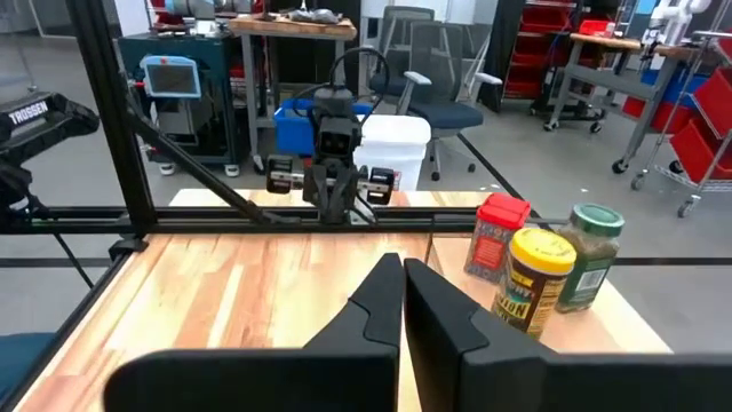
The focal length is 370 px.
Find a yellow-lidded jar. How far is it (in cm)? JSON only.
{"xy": [535, 278], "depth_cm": 28.6}
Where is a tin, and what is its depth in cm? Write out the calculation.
Location: (496, 234)
Opposite edges: (474, 275), (510, 195)
Size in pixels = sqrt((510 - 474)^2 + (275 - 195)^2) = 88 px
Actual size ≈ 9.9 cm
Distance from the camera = focal length * actual size / size in pixels = 370 * 9.9 / 88 = 41.6 cm
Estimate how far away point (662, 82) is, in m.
2.805
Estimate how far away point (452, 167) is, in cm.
301.9
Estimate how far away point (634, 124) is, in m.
4.449
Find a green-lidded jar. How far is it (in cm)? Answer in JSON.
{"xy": [589, 254], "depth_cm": 34.4}
